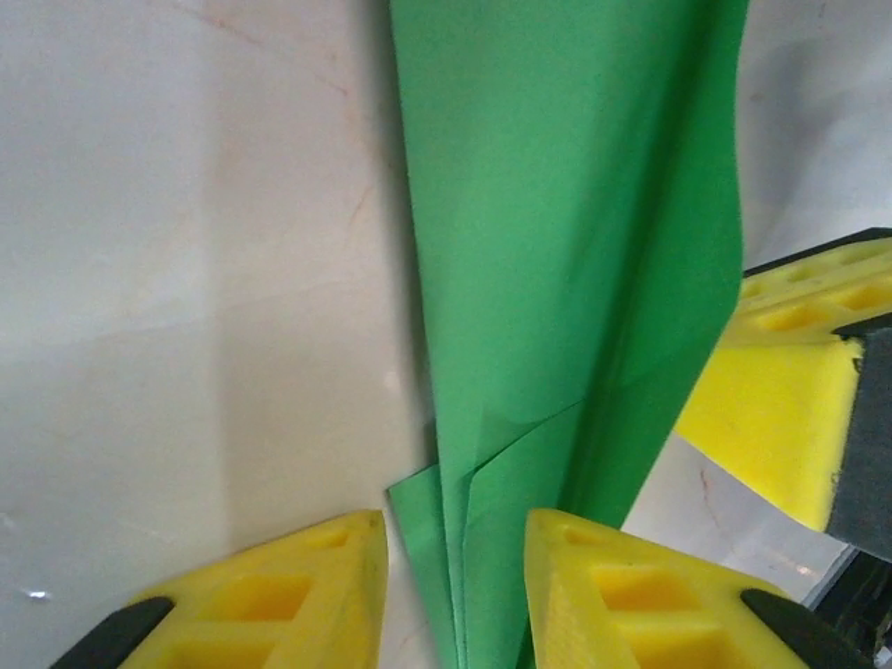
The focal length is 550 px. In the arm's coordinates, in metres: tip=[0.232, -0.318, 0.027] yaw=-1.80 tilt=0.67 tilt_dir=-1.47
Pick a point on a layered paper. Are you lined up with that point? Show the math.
Layered paper: pixel (558, 279)
Going straight down, the gripper lands at: (425, 513)
Error right in the image ≈ 0.033 m
Error up in the image ≈ 0.040 m
Image right, in the arm's axes = (cos(yaw), sin(yaw)) = (cos(-1.80), sin(-1.80)) = (-0.227, -0.974)
Image up, in the arm's axes = (-sin(yaw), cos(yaw)) = (0.974, -0.227)
Move = error right · image right + error up · image up = 0.033 · (-0.227, -0.974) + 0.040 · (0.974, -0.227) = (0.031, -0.041) m
Goal = tip + move = (0.232, -0.318) + (0.031, -0.041) = (0.263, -0.359) m
Distance to move = √(0.031² + (-0.041)²) = 0.051 m
Lined up (within 0.02 m)? 0.051 ≥ 0.02, so no
